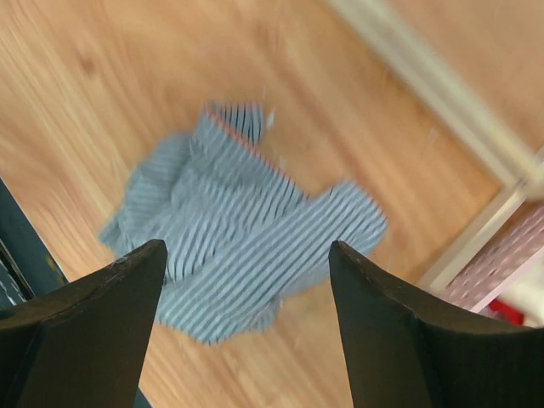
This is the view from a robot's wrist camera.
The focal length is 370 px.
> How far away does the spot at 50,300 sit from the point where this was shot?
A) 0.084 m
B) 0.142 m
A
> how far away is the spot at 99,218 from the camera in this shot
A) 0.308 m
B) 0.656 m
A
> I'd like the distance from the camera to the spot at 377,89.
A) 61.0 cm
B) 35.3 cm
B
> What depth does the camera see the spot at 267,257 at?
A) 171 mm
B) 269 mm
B
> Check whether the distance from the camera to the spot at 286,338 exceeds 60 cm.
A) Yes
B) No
B
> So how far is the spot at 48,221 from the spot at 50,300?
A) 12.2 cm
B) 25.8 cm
B
